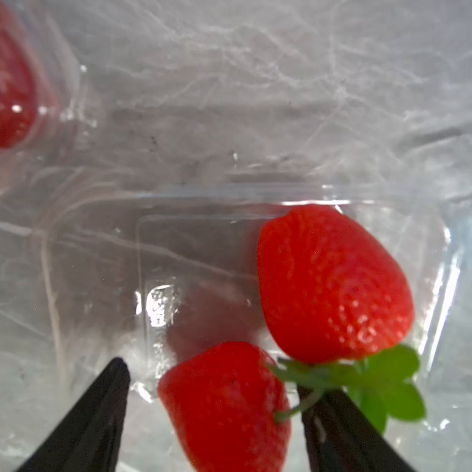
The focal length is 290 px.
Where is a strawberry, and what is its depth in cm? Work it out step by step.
Pixel: (222, 393)
Opposite edges: (179, 439), (285, 390)
Size in pixels = √((285 − 179)² + (439 − 390)²) = 117 px
Physical size ≈ 3.8 cm
Depth = focal length × physical size / size in pixels = 290 × 3.8 / 117 = 9.4 cm
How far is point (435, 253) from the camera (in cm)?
10.7
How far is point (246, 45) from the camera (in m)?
0.087
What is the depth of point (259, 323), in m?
0.111
